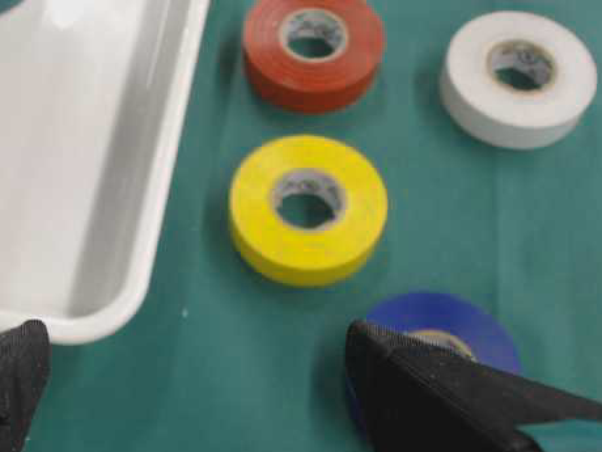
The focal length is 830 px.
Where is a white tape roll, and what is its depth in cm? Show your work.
Location: (520, 75)
Endpoints: (447, 57), (588, 104)
Apparent size = √((588 - 447)² + (104 - 57)²) = 149 px
Actual size ≈ 7.4 cm
Distance from the camera = focal length × actual size / apparent size = 830 × 7.4 / 149 = 41.2 cm
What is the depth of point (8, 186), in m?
0.42
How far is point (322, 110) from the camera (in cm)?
43.5
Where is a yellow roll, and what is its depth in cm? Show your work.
Location: (299, 164)
Endpoints: (229, 210), (386, 210)
Apparent size = 386 - 229 = 157 px
Actual size ≈ 7.4 cm
Distance from the camera = focal length × actual size / apparent size = 830 × 7.4 / 157 = 39.1 cm
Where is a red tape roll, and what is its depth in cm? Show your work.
Location: (301, 84)
Endpoints: (245, 56), (381, 56)
Apparent size = 381 - 245 = 136 px
Actual size ≈ 7.0 cm
Distance from the camera = focal length × actual size / apparent size = 830 × 7.0 / 136 = 42.7 cm
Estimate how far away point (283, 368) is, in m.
0.38
